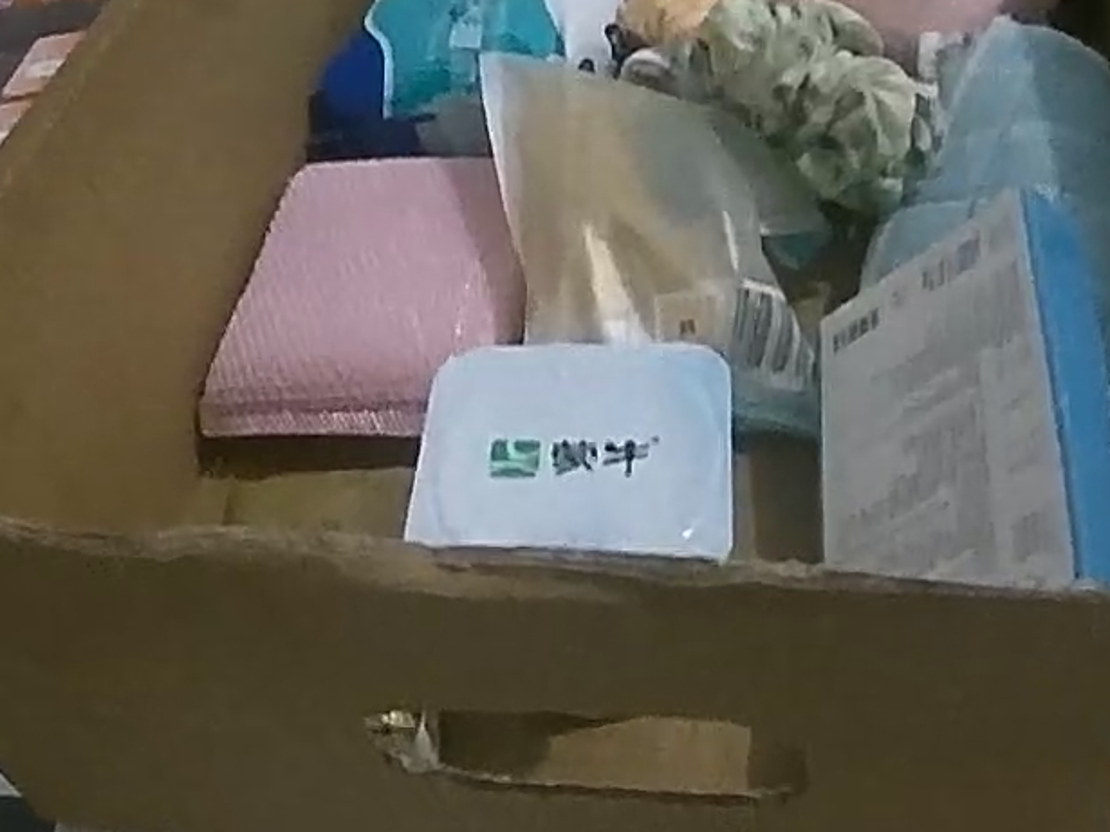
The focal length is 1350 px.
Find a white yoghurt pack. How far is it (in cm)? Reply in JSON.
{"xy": [578, 455], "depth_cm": 26.4}
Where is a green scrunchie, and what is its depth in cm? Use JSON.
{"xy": [822, 94], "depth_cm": 33.5}
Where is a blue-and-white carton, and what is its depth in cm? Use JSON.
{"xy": [984, 401], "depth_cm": 27.1}
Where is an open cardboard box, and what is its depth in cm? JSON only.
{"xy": [677, 690], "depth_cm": 20.6}
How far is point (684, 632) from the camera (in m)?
0.193
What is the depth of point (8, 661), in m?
0.222
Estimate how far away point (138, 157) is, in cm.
30.5
